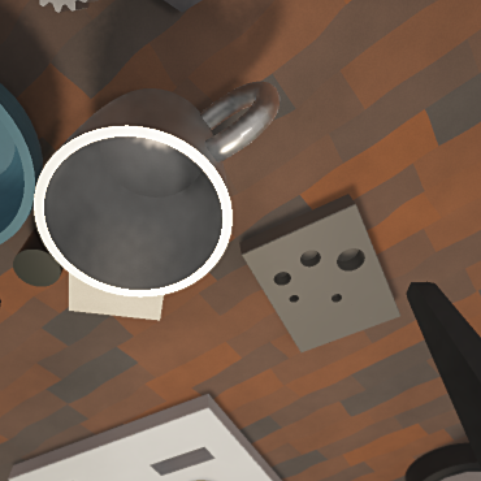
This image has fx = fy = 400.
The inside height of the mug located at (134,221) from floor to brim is 7.6 cm.
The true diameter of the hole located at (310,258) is 1.2 cm.
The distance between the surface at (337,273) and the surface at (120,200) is 13.8 cm.
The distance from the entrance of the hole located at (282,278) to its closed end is 0.8 cm.
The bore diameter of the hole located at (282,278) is 1.1 cm.
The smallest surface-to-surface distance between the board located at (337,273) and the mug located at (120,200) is 4.6 cm.
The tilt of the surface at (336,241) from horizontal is 0 degrees.
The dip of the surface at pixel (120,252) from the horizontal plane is 88 degrees.
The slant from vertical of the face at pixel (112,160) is 89 degrees.
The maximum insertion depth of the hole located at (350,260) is 1.0 cm.
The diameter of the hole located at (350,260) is 1.7 cm.
